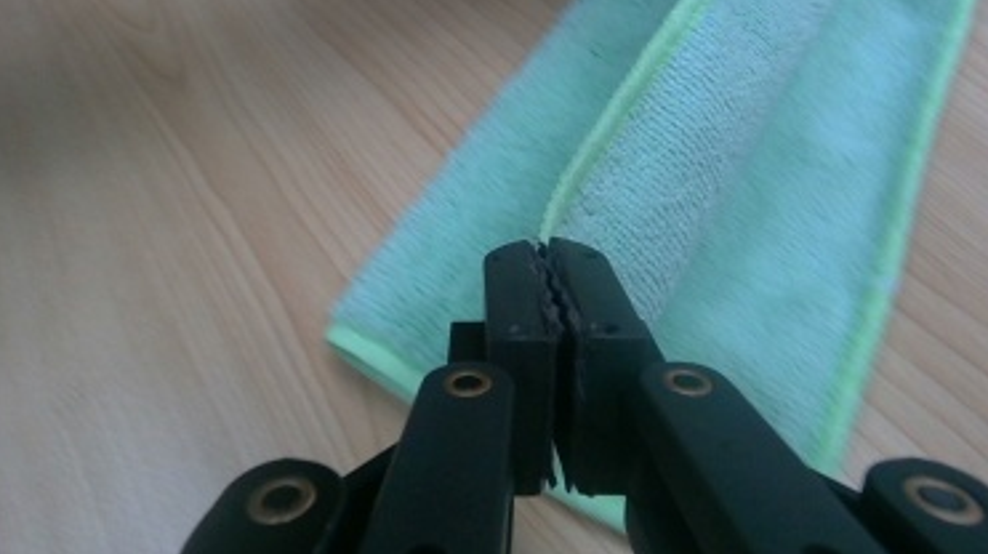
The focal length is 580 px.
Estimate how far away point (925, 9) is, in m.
0.20
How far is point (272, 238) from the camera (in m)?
0.18
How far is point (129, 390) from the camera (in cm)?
16.0
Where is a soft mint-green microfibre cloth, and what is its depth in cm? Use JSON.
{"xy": [741, 214], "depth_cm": 17.1}
